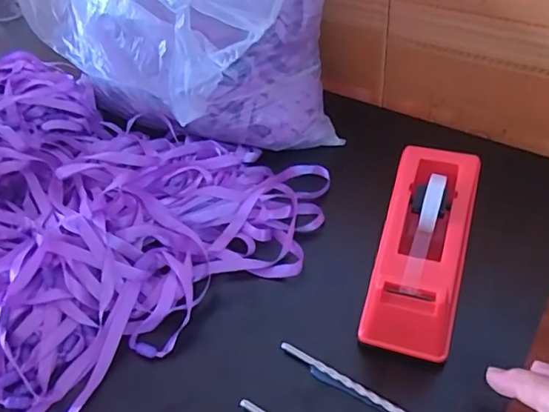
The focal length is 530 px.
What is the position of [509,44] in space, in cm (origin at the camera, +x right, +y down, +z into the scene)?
(21.2, -14.6, 47.6)

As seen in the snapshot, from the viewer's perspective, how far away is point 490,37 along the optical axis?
0.482 metres

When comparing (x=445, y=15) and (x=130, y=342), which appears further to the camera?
(x=445, y=15)

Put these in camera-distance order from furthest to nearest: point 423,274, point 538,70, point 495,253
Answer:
point 538,70 > point 495,253 > point 423,274

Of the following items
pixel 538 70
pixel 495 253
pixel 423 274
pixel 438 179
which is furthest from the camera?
pixel 538 70

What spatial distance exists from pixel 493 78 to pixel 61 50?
410 mm

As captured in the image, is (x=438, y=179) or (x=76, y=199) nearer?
(x=438, y=179)

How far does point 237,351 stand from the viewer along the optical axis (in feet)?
1.255

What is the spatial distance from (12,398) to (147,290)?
11.4cm

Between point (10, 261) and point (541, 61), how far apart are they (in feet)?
1.556

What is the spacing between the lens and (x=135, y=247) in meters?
0.432

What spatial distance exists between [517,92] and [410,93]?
11.1cm

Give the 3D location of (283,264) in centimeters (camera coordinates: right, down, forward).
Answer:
(0.7, 4.7, 42.7)

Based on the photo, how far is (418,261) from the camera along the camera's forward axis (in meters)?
0.346

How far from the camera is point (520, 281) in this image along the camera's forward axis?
41.1cm

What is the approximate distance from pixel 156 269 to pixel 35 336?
0.321ft

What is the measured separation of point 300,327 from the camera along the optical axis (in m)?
0.411

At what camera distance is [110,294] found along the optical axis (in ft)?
1.291

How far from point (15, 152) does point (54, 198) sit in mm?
60

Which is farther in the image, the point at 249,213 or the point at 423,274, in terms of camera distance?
the point at 249,213

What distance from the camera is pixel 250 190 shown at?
0.470m

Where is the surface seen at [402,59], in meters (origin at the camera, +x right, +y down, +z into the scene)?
(0.134, -0.153, 0.553)

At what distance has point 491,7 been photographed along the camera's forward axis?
46.3 centimetres
